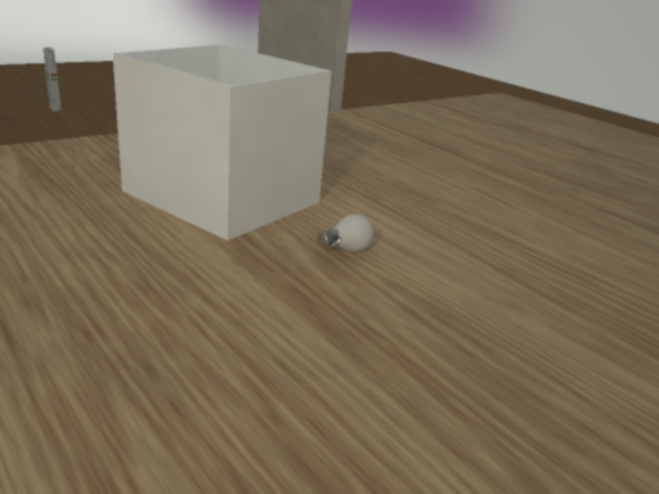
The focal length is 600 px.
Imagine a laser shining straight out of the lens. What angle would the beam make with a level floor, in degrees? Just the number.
27
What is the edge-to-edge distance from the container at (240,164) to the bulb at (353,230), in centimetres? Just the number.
6
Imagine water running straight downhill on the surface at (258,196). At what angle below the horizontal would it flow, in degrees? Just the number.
90
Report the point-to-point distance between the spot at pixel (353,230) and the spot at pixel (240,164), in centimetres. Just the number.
10
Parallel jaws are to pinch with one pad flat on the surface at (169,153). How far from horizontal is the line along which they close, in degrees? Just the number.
0
